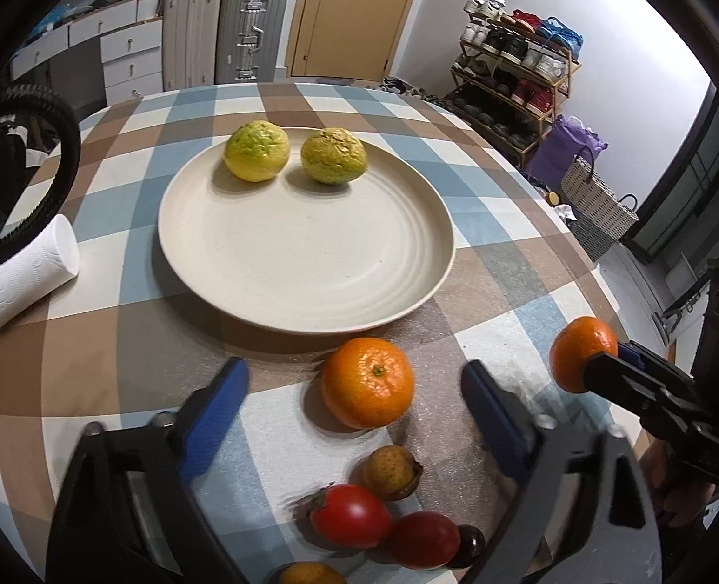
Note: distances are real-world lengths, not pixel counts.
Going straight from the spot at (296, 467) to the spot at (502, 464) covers 0.087 metres.
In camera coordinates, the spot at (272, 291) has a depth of 0.153 metres.
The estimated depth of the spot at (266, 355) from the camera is 0.136 metres.
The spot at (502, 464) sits 0.066 metres from the camera.
